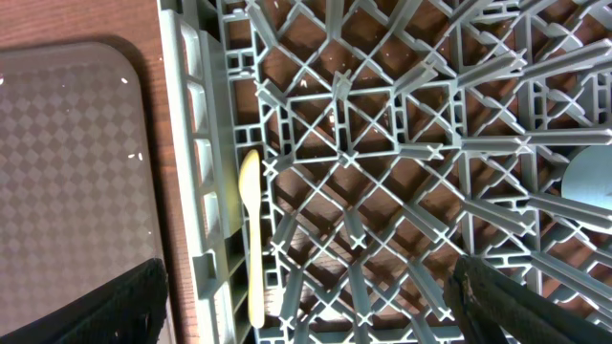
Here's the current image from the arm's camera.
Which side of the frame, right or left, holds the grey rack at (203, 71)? left
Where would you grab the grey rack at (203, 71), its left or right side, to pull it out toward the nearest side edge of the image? left
